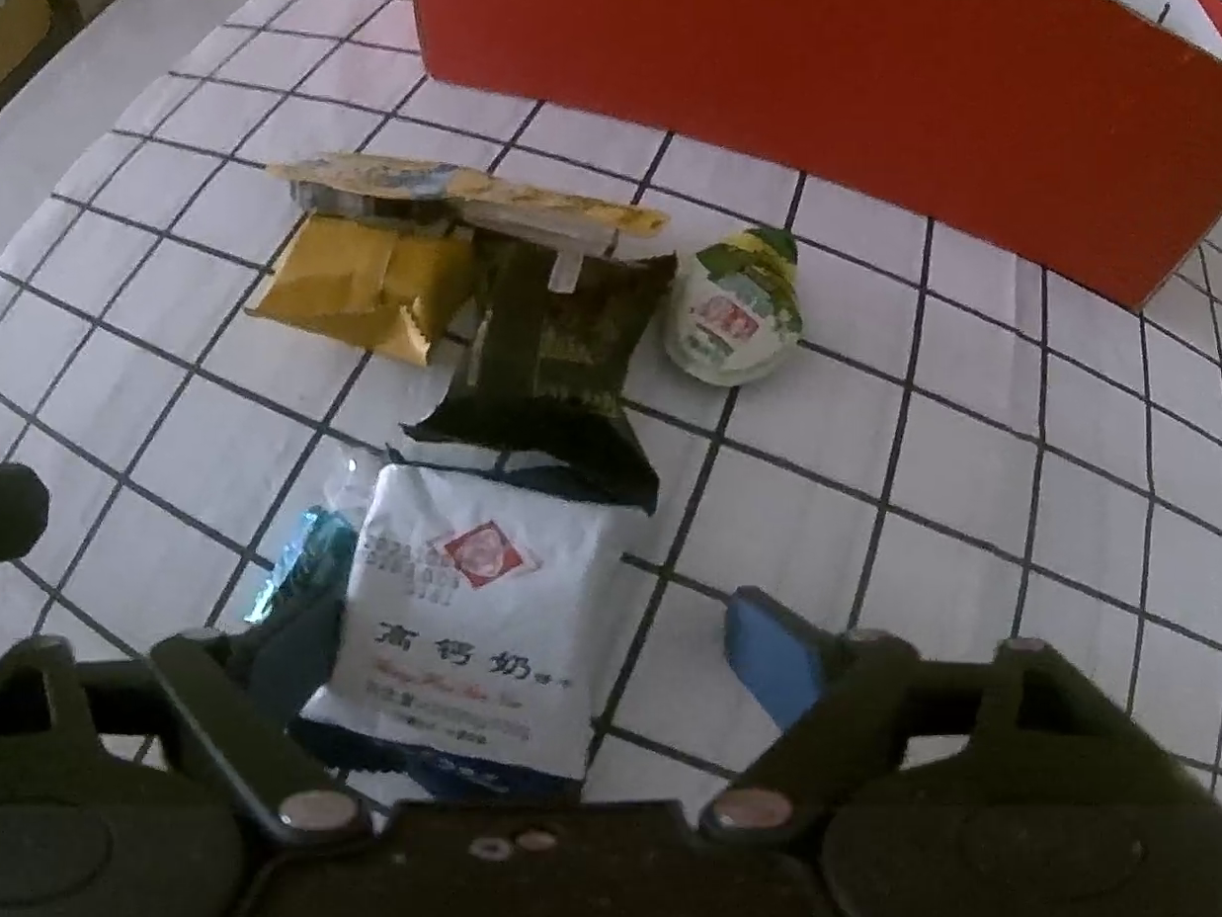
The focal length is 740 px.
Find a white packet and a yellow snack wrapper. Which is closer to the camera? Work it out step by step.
White packet: at (480, 621), depth ≈ 14.6 cm
Yellow snack wrapper: at (386, 291), depth ≈ 18.1 cm
Comparison: 14.6 < 18.1
Closer to the camera: white packet
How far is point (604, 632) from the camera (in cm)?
16.3
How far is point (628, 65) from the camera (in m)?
0.215
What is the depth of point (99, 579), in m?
0.168
